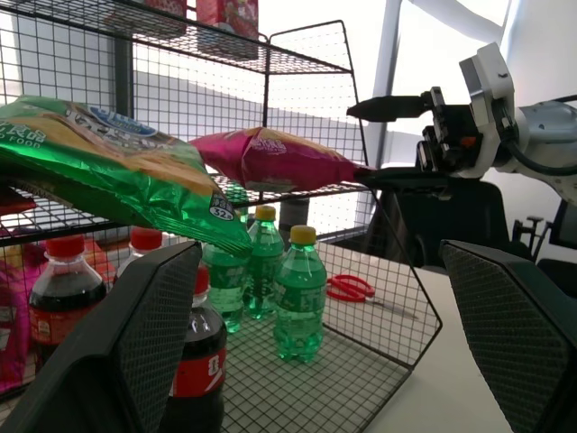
Is the spot at (x=22, y=356) out past 27cm from the camera? (yes/no)
Yes
What margin of depth does the spot at (x=400, y=378) have over the spot at (x=70, y=177)?
24.9cm
Between the spot at (x=32, y=117) and the spot at (x=242, y=391), what's closest to the camera?
The spot at (x=32, y=117)
Now determine: the spot at (x=165, y=32) or the spot at (x=398, y=379), which is farther from the camera?
The spot at (x=398, y=379)
From the spot at (x=242, y=391), how far is the spot at (x=70, y=177)?
28.8cm
Give the 3D distance separating the spot at (x=400, y=378) and the spot at (x=22, y=356).
39.8cm
